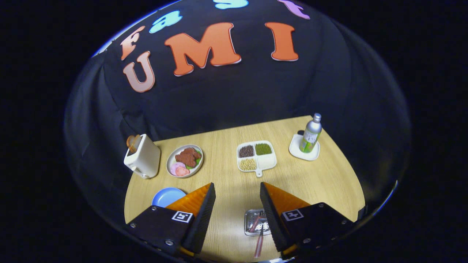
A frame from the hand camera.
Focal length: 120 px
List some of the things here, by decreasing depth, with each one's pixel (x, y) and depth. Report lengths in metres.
- round white plate: [171, 160], 0.536 m
- white divided tray: [294, 149], 0.471 m
- white divided tray: [268, 161], 0.449 m
- white toaster: [144, 162], 0.414 m
- blue plate: [166, 196], 0.372 m
- green bottle: [313, 130], 0.345 m

